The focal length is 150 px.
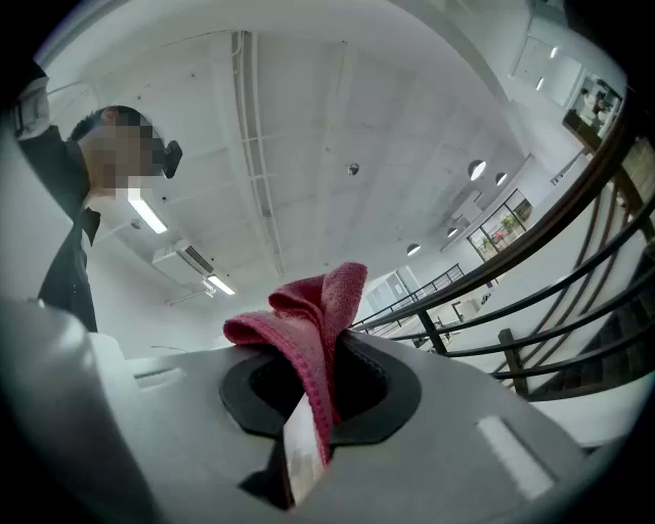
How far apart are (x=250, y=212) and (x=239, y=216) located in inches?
9.48

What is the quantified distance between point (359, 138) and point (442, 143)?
2317 mm

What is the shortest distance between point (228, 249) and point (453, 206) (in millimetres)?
7735

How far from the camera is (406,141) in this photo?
2576 mm

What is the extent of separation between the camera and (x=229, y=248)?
302.7cm

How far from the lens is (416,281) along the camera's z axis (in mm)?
5811

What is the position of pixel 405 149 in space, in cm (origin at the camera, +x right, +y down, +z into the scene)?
(170.9, -229.0, 274.2)

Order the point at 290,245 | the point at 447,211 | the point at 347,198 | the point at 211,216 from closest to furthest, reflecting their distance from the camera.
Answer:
the point at 211,216, the point at 347,198, the point at 290,245, the point at 447,211

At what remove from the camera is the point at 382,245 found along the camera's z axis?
5752 mm

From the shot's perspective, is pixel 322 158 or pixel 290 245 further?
pixel 290 245

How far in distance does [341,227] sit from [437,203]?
3.726 metres

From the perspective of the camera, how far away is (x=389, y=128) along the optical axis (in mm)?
2254

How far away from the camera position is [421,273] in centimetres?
594.2

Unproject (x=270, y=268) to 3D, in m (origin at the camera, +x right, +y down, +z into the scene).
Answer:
(-1.575, 0.350, 4.244)

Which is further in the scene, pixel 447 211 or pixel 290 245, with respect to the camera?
pixel 447 211

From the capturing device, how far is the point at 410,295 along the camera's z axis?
532.8 centimetres

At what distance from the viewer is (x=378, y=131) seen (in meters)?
2.263
